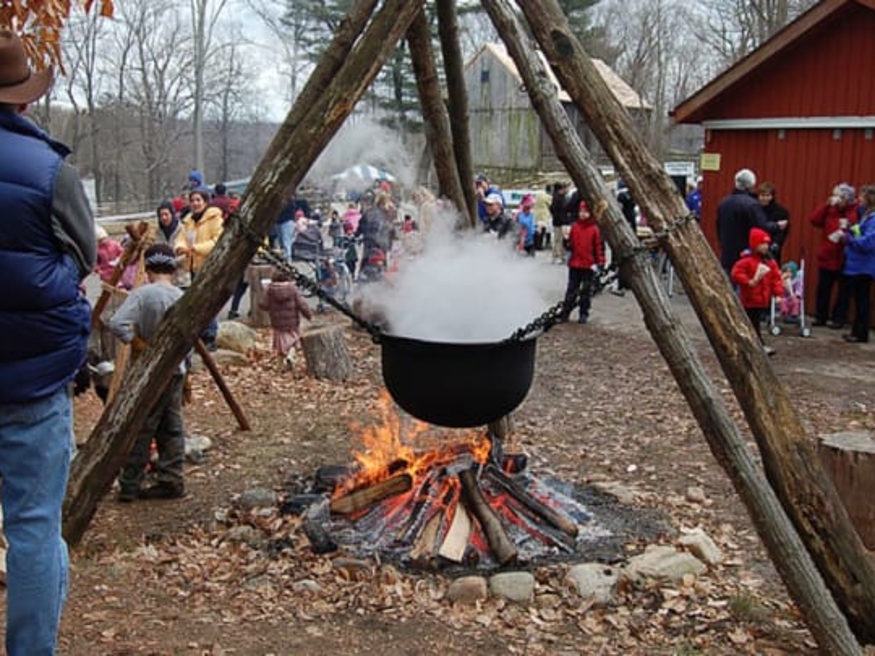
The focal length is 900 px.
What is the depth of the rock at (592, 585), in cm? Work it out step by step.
Opposite edges: (564, 577), (619, 577)
Actual size ≈ 28.9 cm
Size in pixels = 619 − 564 = 55 px
Distance = focal length × actual size ÷ size in pixels = 900 × 28.9 ÷ 55 = 472.9 cm
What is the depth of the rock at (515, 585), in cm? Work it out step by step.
Opposite edges: (489, 587), (535, 587)
Actual size ≈ 24.4 cm
Size in pixels = 535 − 489 = 46 px
Distance = focal length × actual size ÷ size in pixels = 900 × 24.4 ÷ 46 = 477.4 cm
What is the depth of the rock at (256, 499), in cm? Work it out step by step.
Opposite edges: (235, 499), (278, 497)
Actual size ≈ 28.6 cm
Size in pixels = √((278 − 235)² + (499 − 497)²) = 43 px
Distance = focal length × actual size ÷ size in pixels = 900 × 28.6 ÷ 43 = 598.6 cm
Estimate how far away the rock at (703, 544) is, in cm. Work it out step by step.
Opposite edges: (682, 530), (722, 562)
Actual size ≈ 29.0 cm
Size in pixels = √((722 − 682)² + (562 − 530)²) = 51 px
Distance = focal length × actual size ÷ size in pixels = 900 × 29.0 ÷ 51 = 511.8 cm
